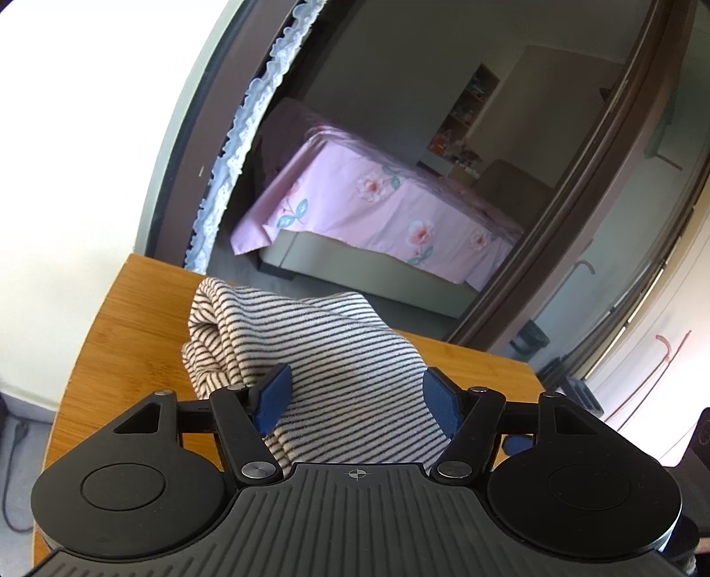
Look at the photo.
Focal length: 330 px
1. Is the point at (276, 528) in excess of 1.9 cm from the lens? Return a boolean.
true
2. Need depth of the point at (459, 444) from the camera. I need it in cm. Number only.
7.0
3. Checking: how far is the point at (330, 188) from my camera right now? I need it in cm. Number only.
108.5
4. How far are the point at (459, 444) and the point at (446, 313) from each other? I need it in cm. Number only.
169.5
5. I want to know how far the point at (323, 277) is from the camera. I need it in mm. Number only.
1368
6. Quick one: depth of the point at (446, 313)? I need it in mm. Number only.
1703
